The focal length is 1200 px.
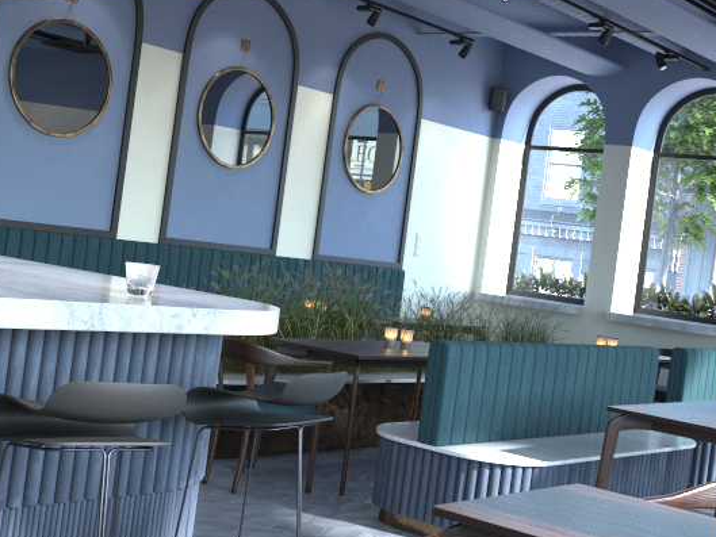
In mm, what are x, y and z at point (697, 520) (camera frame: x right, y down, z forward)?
(888, 660, 3091)

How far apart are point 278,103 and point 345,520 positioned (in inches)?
211

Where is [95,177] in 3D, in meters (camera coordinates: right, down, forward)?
(-1.97, -0.69, 9.25)

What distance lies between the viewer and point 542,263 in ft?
42.9

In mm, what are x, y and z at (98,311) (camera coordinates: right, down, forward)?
(-729, 121, 3473)

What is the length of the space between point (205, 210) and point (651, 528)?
752 centimetres

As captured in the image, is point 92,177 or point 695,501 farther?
point 92,177

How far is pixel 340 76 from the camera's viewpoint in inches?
436

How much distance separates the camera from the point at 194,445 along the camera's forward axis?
4.16 m

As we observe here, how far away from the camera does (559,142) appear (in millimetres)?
13038

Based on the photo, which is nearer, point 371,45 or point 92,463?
point 92,463

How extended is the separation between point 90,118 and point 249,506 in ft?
13.6

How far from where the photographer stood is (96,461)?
12.5ft

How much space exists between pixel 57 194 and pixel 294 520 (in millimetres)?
4092

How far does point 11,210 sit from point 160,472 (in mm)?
5187

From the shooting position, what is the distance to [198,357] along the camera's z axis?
4.10 metres

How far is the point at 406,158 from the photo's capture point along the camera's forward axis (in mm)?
11963

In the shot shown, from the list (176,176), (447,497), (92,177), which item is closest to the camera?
(447,497)

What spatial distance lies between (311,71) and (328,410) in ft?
13.4

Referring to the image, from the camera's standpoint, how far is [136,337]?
12.7 feet

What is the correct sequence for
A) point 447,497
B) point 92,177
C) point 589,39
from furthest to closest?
point 589,39 > point 92,177 > point 447,497

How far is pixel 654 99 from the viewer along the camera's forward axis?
38.8ft

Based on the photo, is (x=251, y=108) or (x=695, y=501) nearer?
(x=695, y=501)
